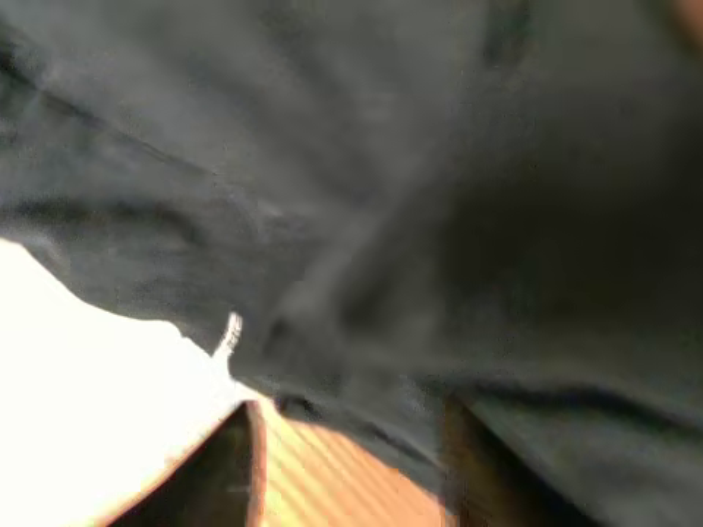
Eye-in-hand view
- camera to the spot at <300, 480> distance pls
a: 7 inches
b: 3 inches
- a
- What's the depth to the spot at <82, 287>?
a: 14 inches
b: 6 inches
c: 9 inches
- b
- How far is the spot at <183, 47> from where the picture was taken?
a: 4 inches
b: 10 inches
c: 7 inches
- a
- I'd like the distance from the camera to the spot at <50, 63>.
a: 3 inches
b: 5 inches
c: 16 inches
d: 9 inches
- b
